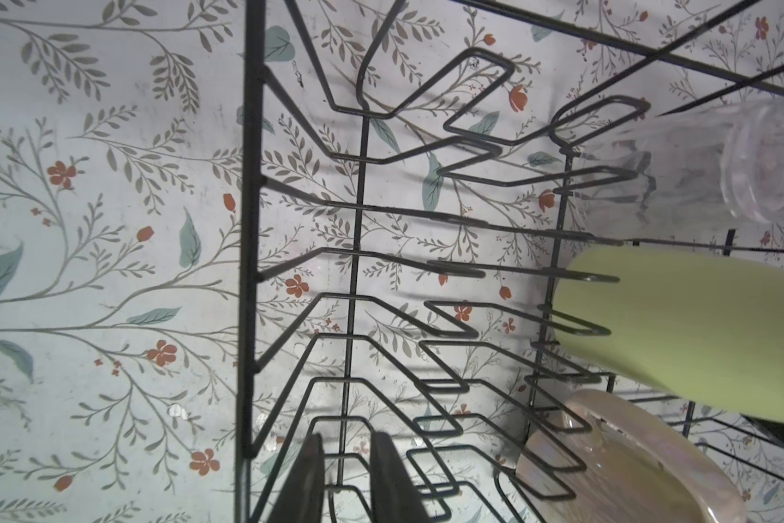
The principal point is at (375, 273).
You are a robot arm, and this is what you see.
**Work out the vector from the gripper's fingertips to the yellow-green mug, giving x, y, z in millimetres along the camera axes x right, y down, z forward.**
[169, -30, 50]

